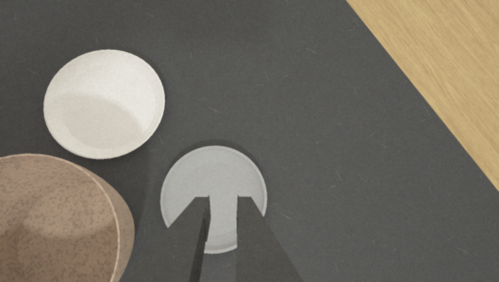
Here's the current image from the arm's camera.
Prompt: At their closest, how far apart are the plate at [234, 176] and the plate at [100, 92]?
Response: 5 cm.

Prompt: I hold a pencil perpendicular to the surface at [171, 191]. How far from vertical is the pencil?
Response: 27 degrees.

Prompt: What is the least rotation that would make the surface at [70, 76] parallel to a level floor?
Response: 37 degrees.

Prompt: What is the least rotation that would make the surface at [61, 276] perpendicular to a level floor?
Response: 90 degrees.

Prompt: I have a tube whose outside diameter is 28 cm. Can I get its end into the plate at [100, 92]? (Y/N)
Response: N.

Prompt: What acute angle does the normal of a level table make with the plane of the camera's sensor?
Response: 77 degrees.

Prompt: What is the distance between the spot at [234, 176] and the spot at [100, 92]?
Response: 22 cm.

